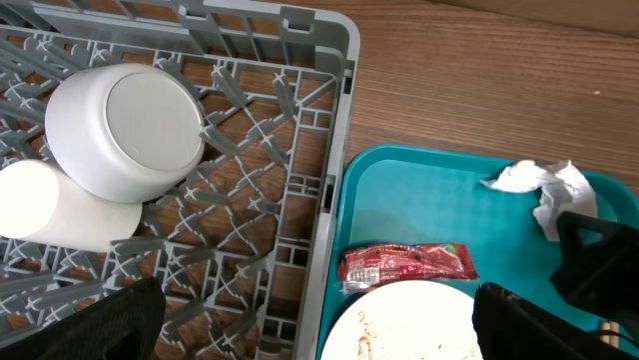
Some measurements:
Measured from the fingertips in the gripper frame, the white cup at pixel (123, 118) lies 5.7 inches to the left, 0.4 inches up and 6.3 inches forward.
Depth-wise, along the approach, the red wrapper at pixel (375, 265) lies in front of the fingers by 6.9 inches.
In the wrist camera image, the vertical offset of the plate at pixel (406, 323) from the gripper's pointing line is 7.6 inches down.
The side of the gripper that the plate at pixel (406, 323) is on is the right.
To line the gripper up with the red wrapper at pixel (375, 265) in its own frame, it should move 2.1 inches to the right and 5.5 inches down.
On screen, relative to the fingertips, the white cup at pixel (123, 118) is higher.
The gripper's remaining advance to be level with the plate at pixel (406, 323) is 6.0 inches.
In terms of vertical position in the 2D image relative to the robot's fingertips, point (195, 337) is further down.
